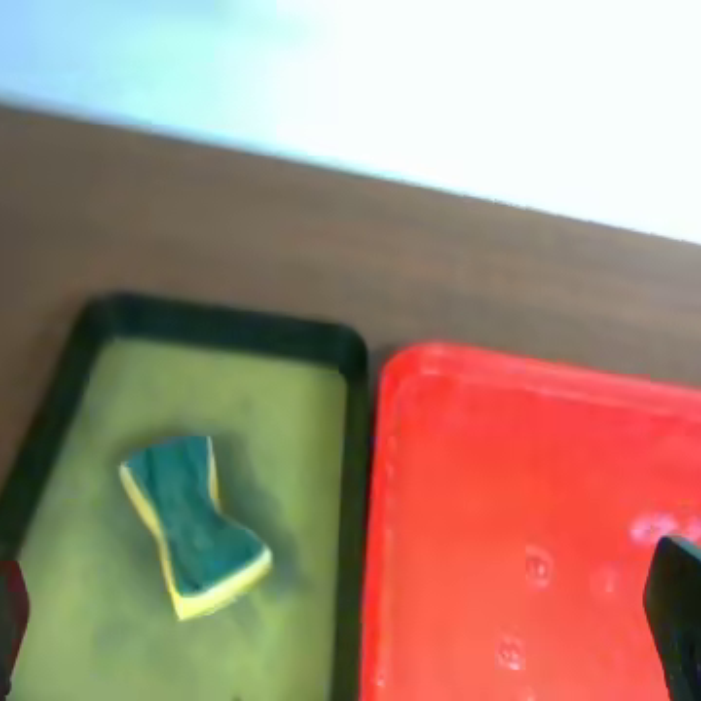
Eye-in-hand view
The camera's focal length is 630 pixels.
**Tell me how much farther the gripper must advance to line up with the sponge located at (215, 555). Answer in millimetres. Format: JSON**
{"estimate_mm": 168}

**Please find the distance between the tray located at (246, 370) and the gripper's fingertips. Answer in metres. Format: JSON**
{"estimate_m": 0.342}

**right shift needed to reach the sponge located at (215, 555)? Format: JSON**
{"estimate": false}

